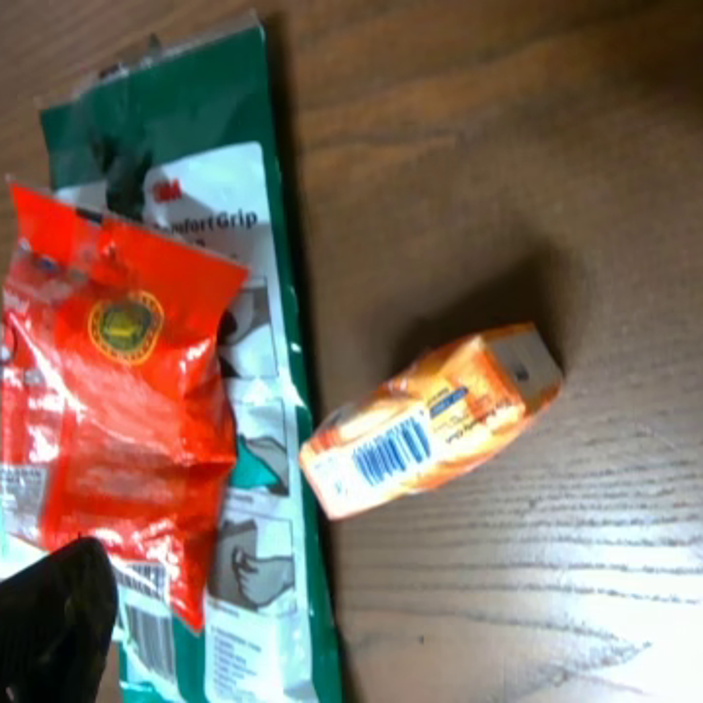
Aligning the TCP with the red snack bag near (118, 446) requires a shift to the left.
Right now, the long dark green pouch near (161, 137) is 22.4 centimeters from the gripper tips.
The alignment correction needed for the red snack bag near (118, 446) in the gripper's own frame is 11.3 centimeters to the left and 6.1 centimeters down.
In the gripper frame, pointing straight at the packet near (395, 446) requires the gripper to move down.
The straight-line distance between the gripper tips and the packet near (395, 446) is 8.5 centimeters.
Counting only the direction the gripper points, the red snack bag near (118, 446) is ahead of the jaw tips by 12.8 centimeters.
